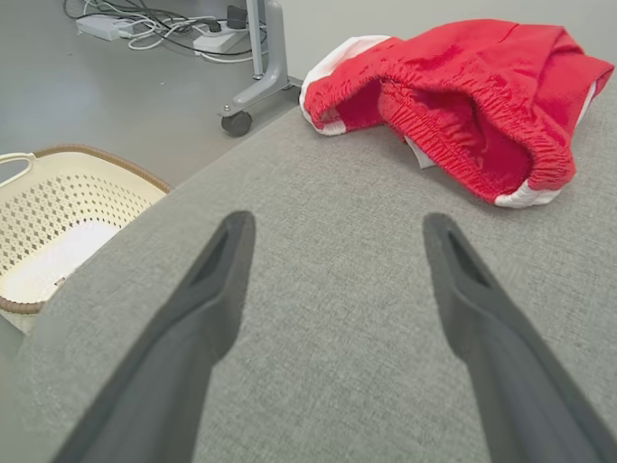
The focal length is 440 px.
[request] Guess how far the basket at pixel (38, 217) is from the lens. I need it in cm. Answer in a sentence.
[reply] The camera is 71.9 centimetres from the basket at pixel (38, 217).
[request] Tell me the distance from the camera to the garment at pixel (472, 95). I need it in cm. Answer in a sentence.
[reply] The garment at pixel (472, 95) sits about 23.1 centimetres away.
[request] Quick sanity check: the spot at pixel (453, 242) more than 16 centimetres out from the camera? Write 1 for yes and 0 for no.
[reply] 0
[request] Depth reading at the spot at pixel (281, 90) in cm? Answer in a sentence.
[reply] The camera is 111.6 centimetres from the spot at pixel (281, 90).
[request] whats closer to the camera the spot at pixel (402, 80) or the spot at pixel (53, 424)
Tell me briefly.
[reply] The spot at pixel (53, 424), it seems.
